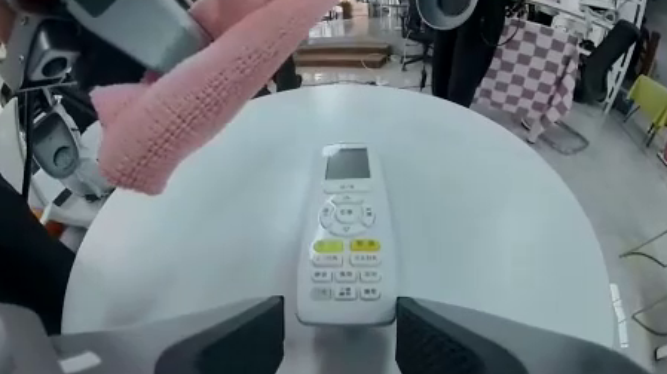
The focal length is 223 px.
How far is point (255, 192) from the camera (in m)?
0.201
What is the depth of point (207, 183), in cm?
21.7
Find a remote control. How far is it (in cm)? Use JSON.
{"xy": [345, 238], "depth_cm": 12.9}
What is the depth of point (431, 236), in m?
0.150
